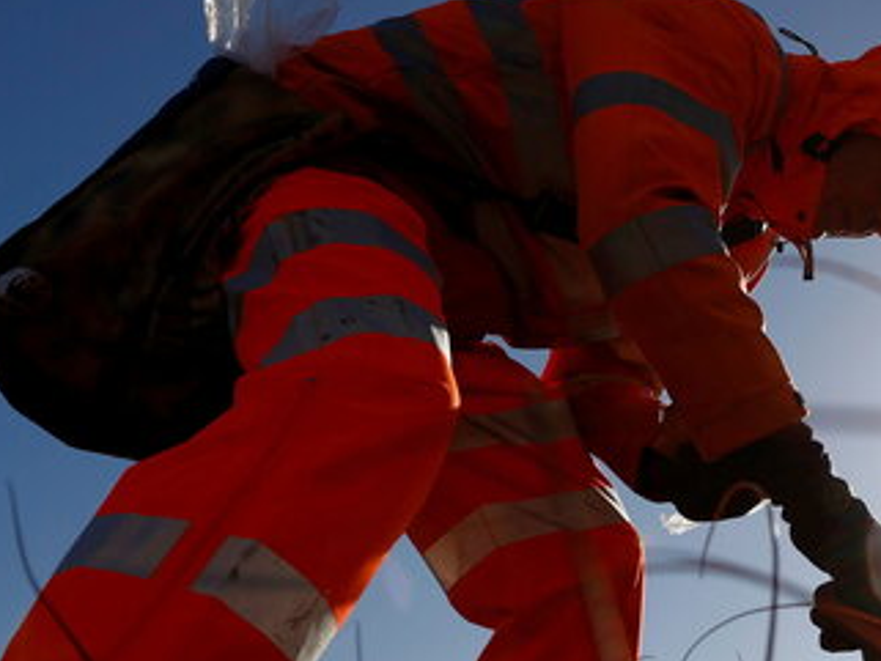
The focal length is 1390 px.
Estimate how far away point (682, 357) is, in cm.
131.3
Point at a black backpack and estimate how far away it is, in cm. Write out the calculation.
Pixel: (141, 272)
Opposite edges: (37, 421), (273, 80)
Span in pixels = √((273 - 37)² + (421 - 80)²) = 415 px
Real span ≈ 37.3 cm
Depth = focal length × real span / span in pixels = 1390 × 37.3 / 415 = 124.9 cm
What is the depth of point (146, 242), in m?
1.242
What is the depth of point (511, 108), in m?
1.411
